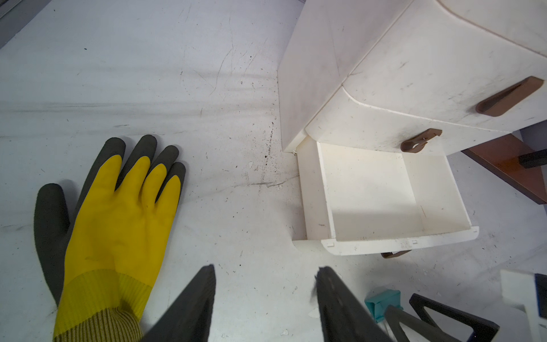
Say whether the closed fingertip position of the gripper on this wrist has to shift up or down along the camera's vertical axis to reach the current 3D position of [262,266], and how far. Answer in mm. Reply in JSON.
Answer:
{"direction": "down", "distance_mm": 70}

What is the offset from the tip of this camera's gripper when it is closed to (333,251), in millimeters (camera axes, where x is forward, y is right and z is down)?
(115, 70, 35)

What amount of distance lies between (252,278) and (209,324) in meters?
0.17

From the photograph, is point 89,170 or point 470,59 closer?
point 470,59

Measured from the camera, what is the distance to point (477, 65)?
0.461 ft

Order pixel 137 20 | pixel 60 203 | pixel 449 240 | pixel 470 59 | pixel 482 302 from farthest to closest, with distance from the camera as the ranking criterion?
pixel 482 302, pixel 137 20, pixel 449 240, pixel 60 203, pixel 470 59

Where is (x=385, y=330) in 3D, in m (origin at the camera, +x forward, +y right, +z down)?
(0.268, 0.162, 0.213)

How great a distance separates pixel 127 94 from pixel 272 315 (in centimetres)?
34.2

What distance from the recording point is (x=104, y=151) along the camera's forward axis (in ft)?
0.73

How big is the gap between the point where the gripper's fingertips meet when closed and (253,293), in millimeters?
174

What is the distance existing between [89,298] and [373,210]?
37.7cm

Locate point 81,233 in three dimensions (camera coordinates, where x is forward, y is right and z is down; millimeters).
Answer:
(184, -181, 58)

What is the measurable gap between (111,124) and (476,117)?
0.43 metres

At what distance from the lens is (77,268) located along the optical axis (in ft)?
0.57

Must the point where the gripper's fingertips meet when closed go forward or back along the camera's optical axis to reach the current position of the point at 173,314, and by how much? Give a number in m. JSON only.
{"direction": "back", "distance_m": 0.030}

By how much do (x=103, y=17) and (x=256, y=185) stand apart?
34.7 cm

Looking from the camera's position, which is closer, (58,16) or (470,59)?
(470,59)

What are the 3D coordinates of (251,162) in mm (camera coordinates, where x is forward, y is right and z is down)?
(295, -28, -9)

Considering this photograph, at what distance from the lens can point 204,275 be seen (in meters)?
0.09

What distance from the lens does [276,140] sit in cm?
32.0

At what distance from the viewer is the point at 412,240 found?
250mm

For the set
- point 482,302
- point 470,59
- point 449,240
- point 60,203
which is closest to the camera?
point 470,59

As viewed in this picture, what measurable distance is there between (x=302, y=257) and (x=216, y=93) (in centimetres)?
27.3

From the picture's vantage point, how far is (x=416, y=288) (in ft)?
1.01

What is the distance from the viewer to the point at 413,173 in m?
0.37

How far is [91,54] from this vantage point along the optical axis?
10.92 inches

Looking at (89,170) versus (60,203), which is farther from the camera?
(89,170)
